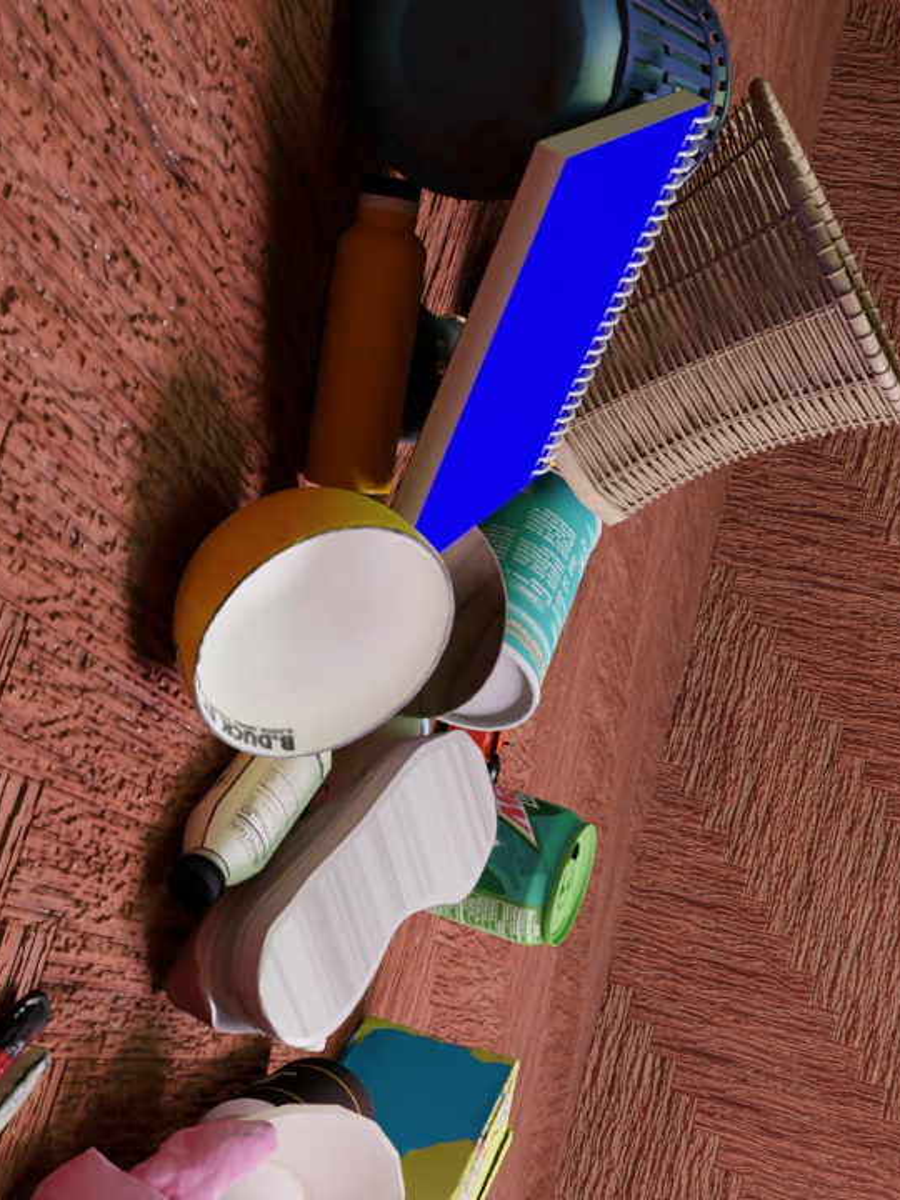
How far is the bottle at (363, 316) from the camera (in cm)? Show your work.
Endpoints: (392, 178), (347, 490)
Actual size ≈ 14.8 cm
Size in the image = √((392 − 347)² + (490 − 178)²) = 315 px
Focal length ≈ 1530 px
Distance = focal length × actual size ÷ size in the image = 1530 × 14.8 ÷ 315 = 71.9 cm
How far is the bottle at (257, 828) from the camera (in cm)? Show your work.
Endpoints: (303, 756), (192, 910)
Actual size ≈ 8.7 cm
Size in the image = √((303 − 192)² + (910 − 756)²) = 190 px
Distance = focal length × actual size ÷ size in the image = 1530 × 8.7 ÷ 190 = 70.1 cm
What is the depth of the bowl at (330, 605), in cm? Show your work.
Endpoints: (173, 620), (452, 620)
Actual size ≈ 11.7 cm
Size in the image = 452 − 173 = 279 px
Distance = focal length × actual size ÷ size in the image = 1530 × 11.7 ÷ 279 = 64.2 cm
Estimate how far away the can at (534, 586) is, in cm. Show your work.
Endpoints: (556, 473), (462, 729)
Actual size ≈ 17.1 cm
Size in the image = √((556 − 462)² + (729 − 473)²) = 273 px
Distance = focal length × actual size ÷ size in the image = 1530 × 17.1 ÷ 273 = 95.8 cm
